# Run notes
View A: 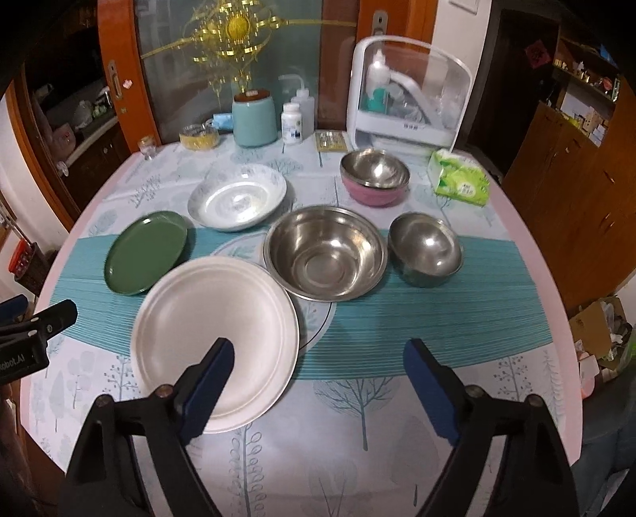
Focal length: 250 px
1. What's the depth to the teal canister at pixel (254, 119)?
Approx. 46.8 cm
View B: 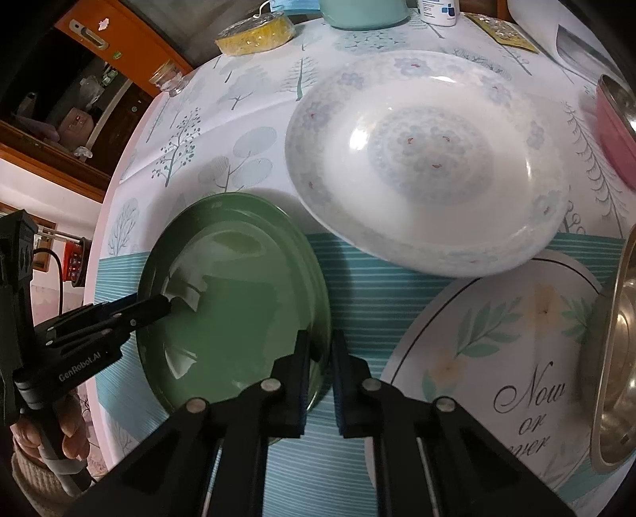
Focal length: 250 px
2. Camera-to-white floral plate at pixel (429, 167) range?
Approx. 13.1 cm
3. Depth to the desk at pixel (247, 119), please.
Approx. 19.4 cm
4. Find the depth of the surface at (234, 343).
Approx. 14.9 cm
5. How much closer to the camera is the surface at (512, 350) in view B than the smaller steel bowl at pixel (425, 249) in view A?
22.4 cm
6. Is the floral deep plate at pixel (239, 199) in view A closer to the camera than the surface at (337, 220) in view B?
No
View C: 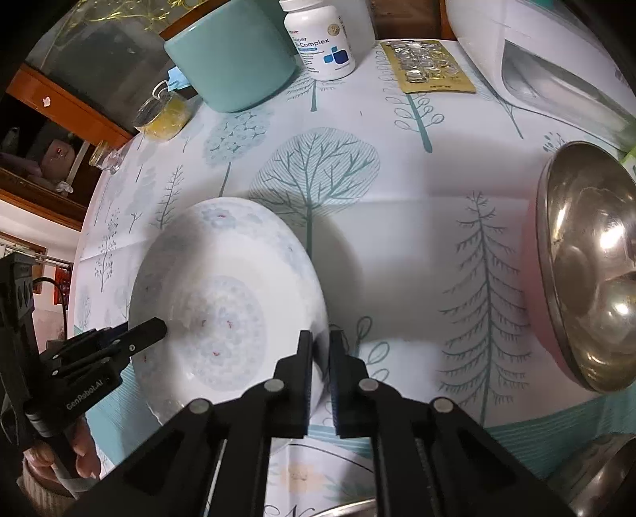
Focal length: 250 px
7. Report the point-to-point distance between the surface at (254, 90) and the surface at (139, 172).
Approx. 22.2 cm
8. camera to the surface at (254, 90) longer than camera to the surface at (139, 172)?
No
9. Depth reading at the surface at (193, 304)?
Approx. 17.2 cm
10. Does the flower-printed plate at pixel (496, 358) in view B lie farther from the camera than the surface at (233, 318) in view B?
No
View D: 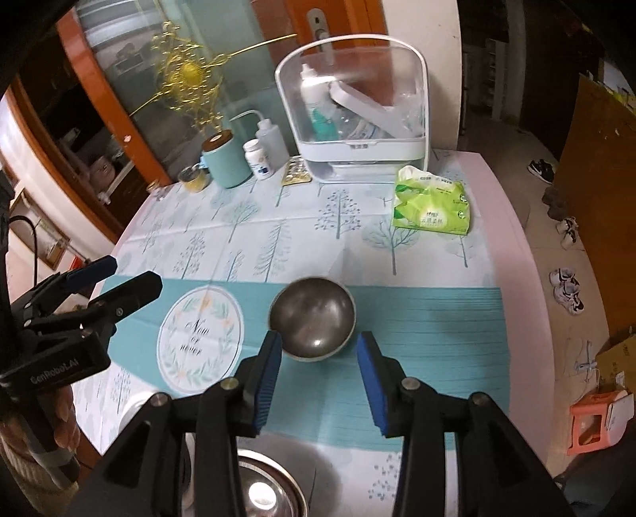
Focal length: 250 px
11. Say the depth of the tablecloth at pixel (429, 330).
Approx. 29.7 cm
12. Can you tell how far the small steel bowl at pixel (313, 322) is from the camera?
Approx. 31.7 cm
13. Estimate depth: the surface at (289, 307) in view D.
Approx. 31.6 cm
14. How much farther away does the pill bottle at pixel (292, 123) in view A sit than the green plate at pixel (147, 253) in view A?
Approx. 15.8 cm
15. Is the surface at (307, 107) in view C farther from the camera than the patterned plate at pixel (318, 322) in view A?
No
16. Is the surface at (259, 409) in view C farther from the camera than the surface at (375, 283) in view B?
No
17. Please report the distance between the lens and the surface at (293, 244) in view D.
Approx. 43.0 cm
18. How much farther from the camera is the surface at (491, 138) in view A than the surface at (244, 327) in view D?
169.3 cm
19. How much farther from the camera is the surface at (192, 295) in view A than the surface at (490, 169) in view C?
17.7 cm
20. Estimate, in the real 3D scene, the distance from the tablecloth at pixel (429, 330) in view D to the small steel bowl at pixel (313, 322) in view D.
Approx. 15.8 cm
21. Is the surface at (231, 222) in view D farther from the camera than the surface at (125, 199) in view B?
Yes
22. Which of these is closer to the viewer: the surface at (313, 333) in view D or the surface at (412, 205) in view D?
The surface at (313, 333) in view D
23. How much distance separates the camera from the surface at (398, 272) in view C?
Approx. 13.5 cm
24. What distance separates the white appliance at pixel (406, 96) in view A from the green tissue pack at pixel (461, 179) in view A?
Approx. 20.8 cm
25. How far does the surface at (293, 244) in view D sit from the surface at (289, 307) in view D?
Approx. 14.9 cm
